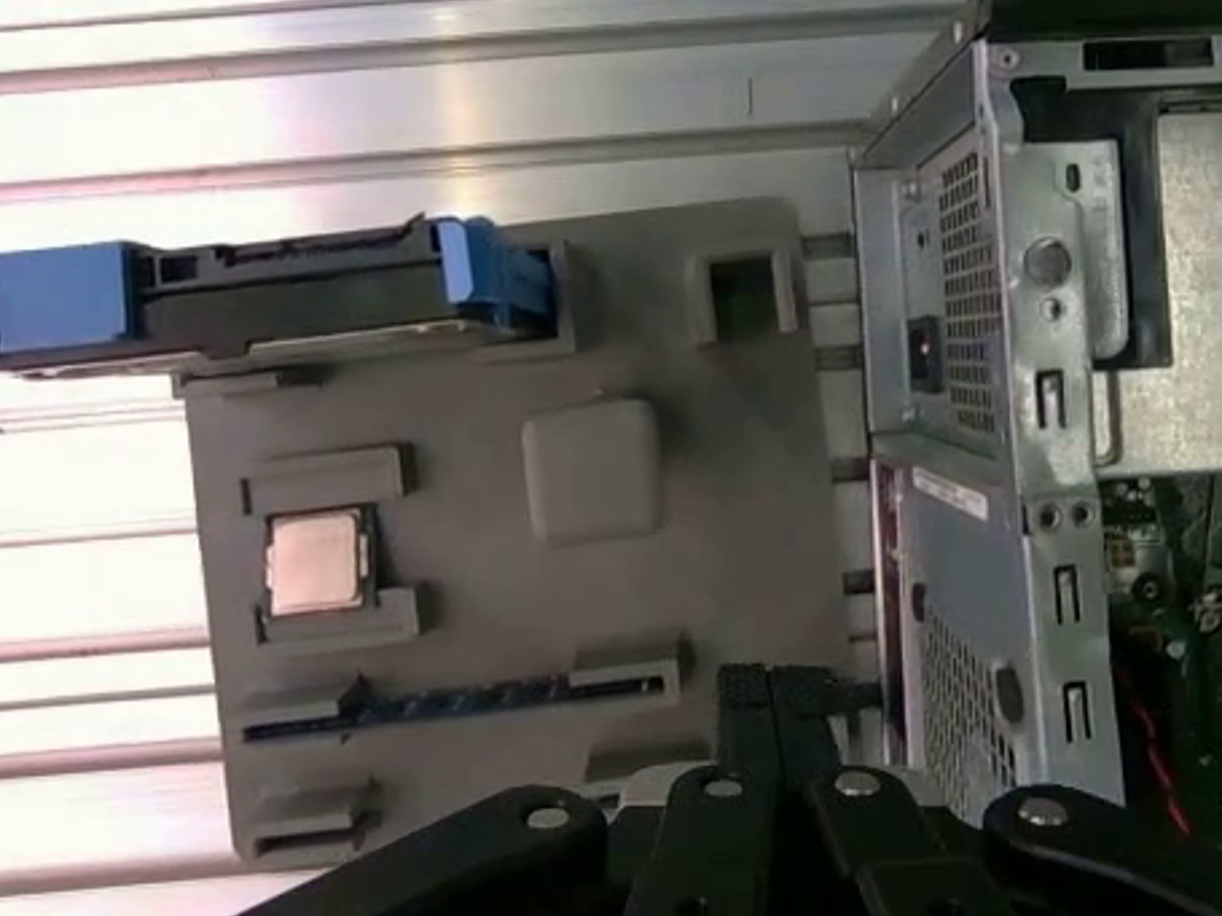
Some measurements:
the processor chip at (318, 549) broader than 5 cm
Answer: no
